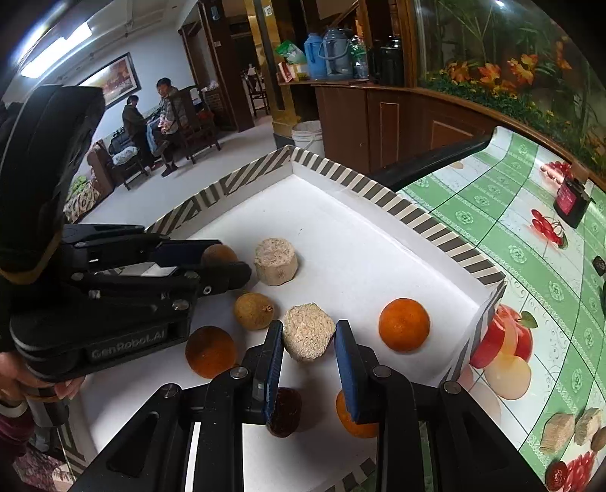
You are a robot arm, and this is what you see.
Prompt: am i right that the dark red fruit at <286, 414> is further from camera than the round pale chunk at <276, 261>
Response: No

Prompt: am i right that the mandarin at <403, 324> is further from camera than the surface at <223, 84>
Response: No

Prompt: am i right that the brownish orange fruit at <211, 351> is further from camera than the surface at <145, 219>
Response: No

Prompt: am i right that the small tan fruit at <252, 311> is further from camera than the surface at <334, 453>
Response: Yes

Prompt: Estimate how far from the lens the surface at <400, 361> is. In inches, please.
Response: I'd say 4.8 inches.

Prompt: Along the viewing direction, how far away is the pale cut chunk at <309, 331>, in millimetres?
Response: The depth is 114 millimetres.

